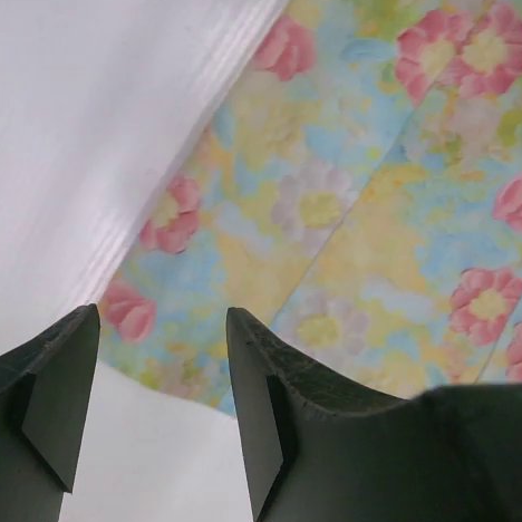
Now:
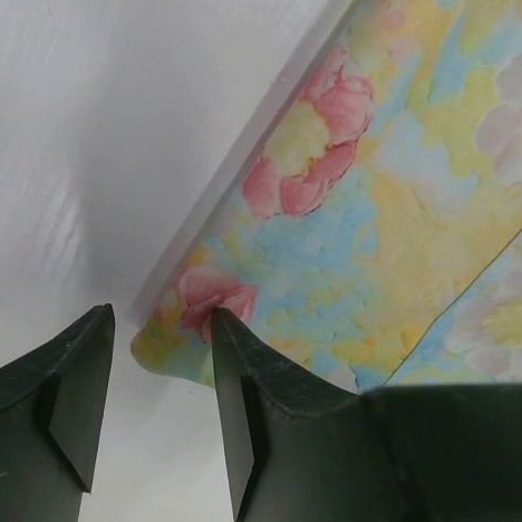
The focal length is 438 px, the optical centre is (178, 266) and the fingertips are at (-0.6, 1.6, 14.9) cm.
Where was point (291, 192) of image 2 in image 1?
[163, 238]
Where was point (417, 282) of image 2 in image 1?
[252, 302]
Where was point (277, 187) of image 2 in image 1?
[154, 234]
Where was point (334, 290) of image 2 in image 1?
[205, 308]
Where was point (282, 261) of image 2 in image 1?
[168, 285]
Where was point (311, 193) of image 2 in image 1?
[175, 240]
